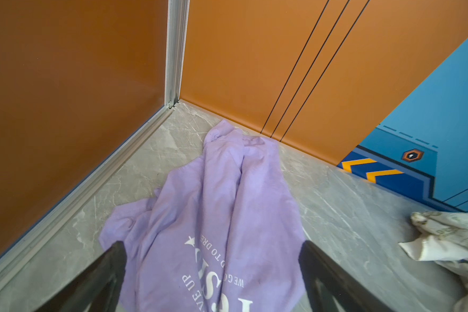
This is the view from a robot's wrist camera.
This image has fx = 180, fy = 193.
Euclidean distance to the lilac cloth at (214, 238) from fingertips = 0.233 m
